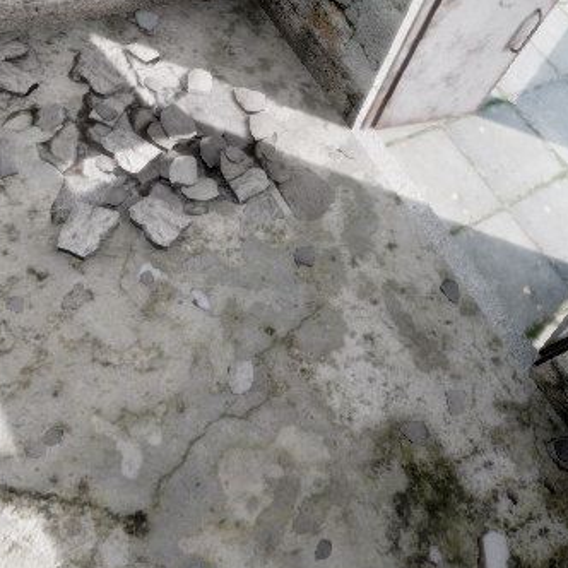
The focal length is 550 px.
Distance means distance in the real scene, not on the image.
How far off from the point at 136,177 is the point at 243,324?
1.31 m

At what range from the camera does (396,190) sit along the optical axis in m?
4.40

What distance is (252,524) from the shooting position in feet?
10.8

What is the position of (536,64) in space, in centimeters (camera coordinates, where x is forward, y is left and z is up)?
(565, -289, 252)

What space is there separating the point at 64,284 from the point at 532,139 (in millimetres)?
4386

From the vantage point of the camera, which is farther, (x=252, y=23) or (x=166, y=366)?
(x=252, y=23)

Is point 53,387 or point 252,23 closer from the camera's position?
point 53,387

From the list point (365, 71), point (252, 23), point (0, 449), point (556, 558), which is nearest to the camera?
point (0, 449)

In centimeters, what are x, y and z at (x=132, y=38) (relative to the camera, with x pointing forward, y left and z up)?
(449, 124, 206)

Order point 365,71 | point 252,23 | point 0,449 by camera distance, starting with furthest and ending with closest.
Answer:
point 252,23 → point 365,71 → point 0,449

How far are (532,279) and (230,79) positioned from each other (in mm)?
3073

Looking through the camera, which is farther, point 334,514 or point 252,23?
point 252,23

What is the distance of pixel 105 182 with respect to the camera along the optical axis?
3919 millimetres

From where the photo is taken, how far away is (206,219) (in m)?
3.97

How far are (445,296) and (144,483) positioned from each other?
2.33 meters

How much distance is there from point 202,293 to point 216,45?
7.61 ft

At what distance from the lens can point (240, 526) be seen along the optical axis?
328 cm

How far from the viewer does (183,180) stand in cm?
390

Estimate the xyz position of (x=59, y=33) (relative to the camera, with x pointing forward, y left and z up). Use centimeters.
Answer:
(436, 176, 202)

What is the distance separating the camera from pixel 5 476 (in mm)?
3186

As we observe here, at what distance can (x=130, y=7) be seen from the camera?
457cm

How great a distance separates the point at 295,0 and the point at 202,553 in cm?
406

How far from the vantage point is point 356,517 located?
340cm
